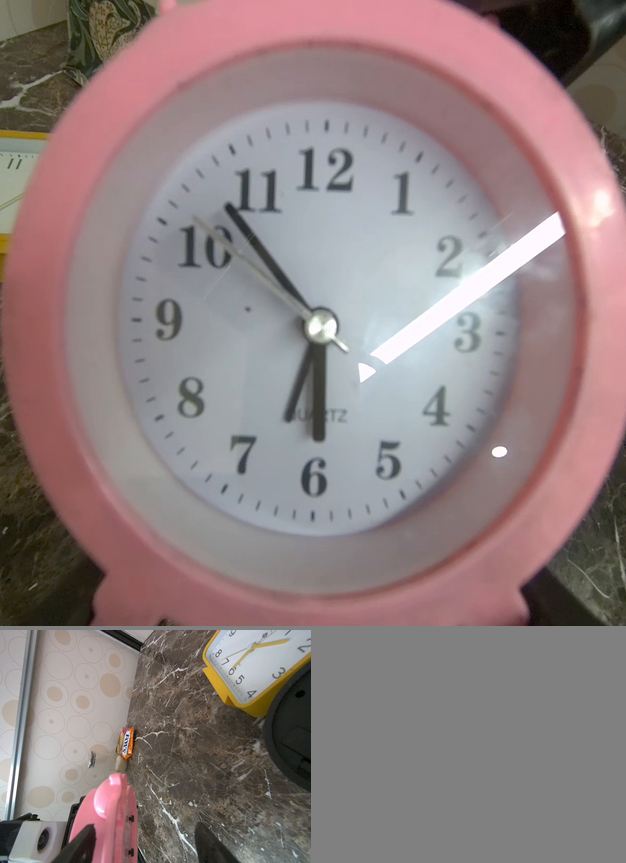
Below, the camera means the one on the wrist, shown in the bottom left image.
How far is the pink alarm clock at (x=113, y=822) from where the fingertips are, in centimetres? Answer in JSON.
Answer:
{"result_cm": 2.4}
